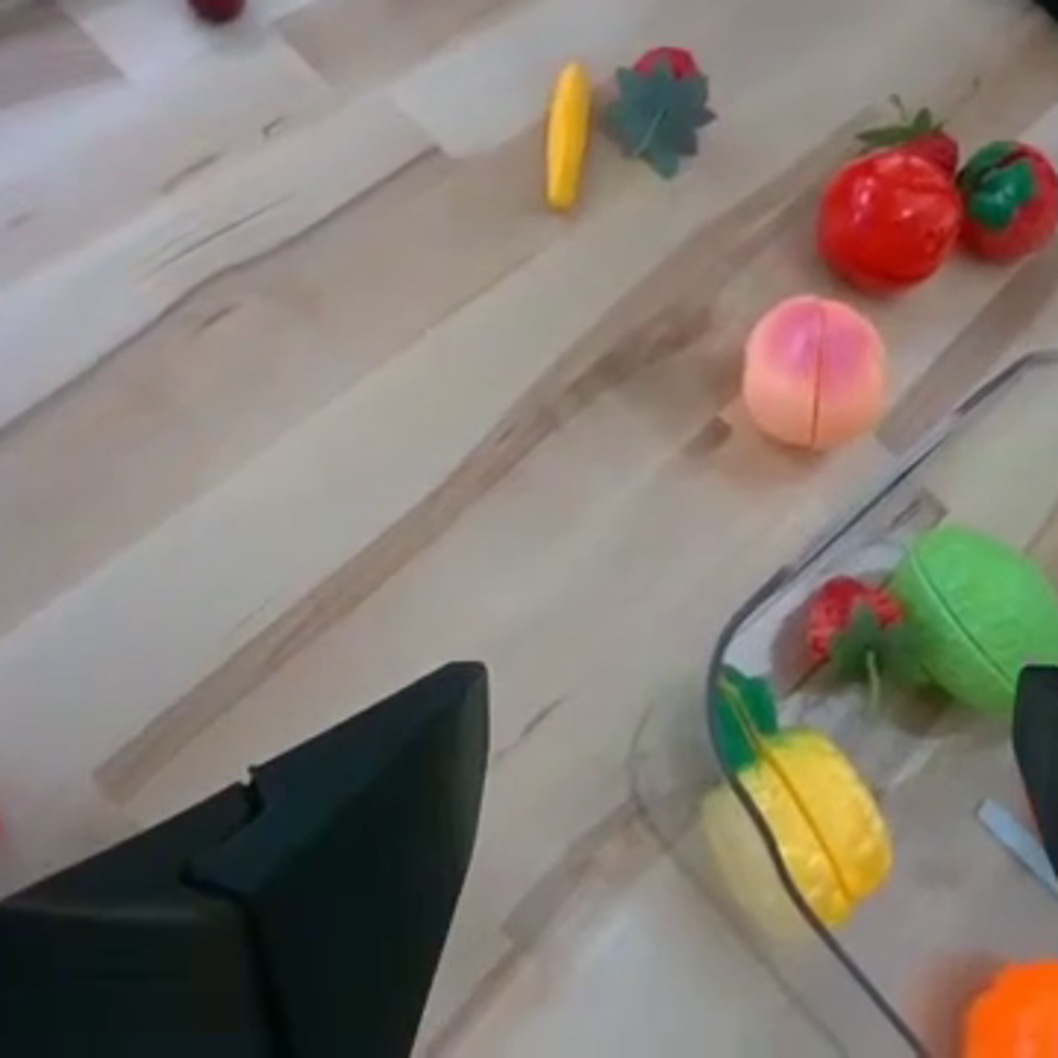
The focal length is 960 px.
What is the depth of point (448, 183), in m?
0.347
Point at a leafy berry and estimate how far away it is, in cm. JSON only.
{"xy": [662, 95], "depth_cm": 36.1}
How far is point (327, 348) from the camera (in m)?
0.312
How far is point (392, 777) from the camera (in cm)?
7.7
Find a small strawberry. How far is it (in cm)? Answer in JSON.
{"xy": [839, 624], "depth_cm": 31.2}
